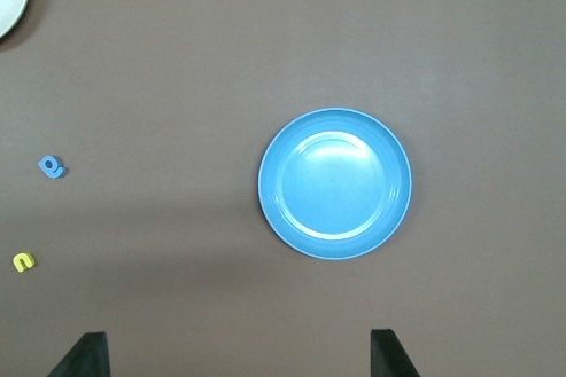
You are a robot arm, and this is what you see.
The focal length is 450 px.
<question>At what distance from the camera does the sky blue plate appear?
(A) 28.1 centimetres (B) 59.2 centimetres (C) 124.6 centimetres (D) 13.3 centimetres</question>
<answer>(B) 59.2 centimetres</answer>
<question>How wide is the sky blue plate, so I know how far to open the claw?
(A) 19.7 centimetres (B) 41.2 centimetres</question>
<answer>(A) 19.7 centimetres</answer>
